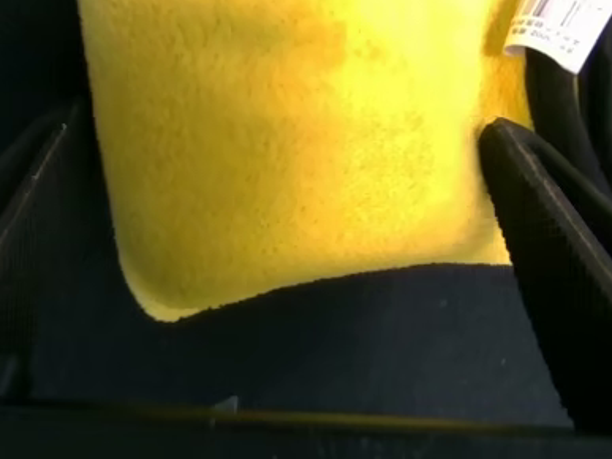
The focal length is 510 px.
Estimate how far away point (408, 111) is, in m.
0.108
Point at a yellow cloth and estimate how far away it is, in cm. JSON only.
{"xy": [294, 8], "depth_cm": 9.8}
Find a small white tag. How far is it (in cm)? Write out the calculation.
Pixel: (565, 8)
Endpoints: (517, 6), (601, 29)
Apparent size = √((601 - 517)² + (29 - 6)²) = 87 px
Actual size ≈ 2.0 cm
Distance from the camera = focal length · actual size / apparent size = 510 · 2.0 / 87 = 11.7 cm
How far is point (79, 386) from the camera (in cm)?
13.2
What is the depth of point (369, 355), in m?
0.182
